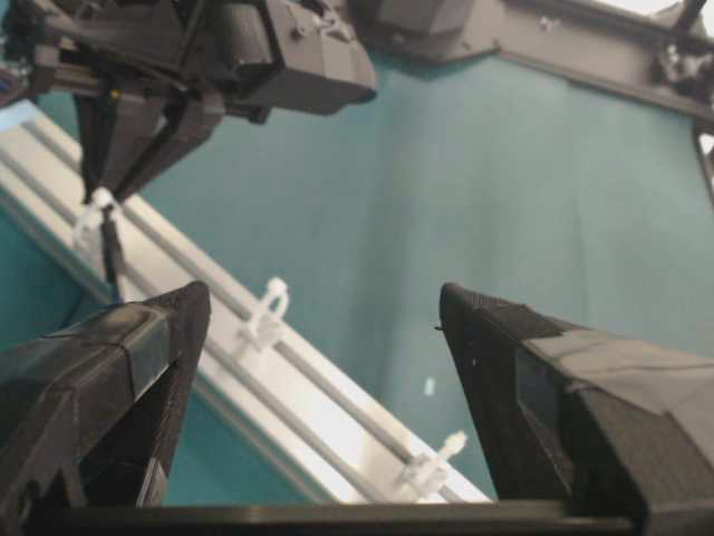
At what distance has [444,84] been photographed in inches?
26.15

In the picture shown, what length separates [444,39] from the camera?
684mm

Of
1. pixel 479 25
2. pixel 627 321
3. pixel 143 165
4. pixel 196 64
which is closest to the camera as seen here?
pixel 196 64

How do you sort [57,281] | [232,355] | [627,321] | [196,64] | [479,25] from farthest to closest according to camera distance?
1. [479,25]
2. [627,321]
3. [57,281]
4. [232,355]
5. [196,64]

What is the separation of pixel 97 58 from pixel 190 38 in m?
0.039

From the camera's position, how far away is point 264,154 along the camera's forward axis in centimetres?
54.5

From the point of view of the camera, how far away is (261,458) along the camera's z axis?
1.249ft

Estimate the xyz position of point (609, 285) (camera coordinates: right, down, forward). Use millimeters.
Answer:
(200, 14, 534)

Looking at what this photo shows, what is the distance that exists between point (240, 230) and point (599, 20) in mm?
561

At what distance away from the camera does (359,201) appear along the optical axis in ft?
1.753

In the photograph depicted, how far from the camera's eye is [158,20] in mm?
276

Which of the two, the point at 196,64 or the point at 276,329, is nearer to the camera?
the point at 196,64

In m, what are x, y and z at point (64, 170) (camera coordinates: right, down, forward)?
(-0.179, -0.062, 0.456)

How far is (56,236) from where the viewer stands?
42.3cm

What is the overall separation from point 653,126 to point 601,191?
14.2 cm

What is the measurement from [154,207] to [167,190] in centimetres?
2.0

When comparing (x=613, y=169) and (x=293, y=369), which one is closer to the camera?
(x=293, y=369)

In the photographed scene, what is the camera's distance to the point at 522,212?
568mm

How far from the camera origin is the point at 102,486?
0.402ft

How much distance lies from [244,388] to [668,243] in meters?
0.387

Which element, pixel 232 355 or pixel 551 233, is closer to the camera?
pixel 232 355

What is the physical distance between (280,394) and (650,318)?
0.971 ft

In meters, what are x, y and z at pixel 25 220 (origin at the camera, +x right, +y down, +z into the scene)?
(-0.199, -0.029, 0.444)
